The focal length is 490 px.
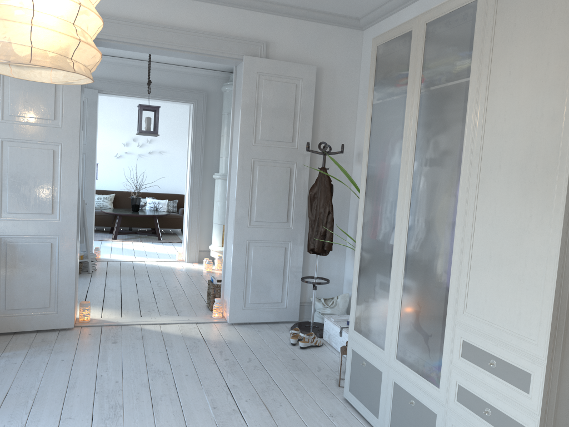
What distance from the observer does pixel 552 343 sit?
1640 mm

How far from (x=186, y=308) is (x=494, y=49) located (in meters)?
3.72

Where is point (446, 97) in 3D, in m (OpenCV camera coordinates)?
(1.54, -1.19, 4.69)

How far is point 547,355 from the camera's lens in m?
1.64

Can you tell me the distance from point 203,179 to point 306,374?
444cm

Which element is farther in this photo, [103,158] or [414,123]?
[103,158]

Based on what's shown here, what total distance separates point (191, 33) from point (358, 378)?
9.81 ft

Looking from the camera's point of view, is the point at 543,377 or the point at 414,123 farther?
the point at 414,123

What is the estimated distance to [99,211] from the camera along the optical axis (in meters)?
9.77

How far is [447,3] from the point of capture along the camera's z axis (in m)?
2.22

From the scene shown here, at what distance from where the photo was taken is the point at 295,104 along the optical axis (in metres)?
4.37

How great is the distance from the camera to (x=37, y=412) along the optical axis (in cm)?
263

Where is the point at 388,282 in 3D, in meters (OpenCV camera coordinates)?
(1.03, 0.59, 4.87)

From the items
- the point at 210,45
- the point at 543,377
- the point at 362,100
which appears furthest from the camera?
the point at 362,100

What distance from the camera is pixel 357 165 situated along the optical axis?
15.2 feet

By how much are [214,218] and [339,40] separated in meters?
3.35

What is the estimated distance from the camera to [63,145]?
380 centimetres

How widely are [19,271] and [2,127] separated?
1.07 metres

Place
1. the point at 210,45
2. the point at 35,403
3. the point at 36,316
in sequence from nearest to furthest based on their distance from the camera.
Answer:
the point at 35,403 → the point at 36,316 → the point at 210,45

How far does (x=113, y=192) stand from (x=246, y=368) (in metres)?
7.94

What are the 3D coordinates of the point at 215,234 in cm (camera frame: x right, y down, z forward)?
(-98, 18, 702)

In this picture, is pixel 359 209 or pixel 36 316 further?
pixel 36 316

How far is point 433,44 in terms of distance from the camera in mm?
5087
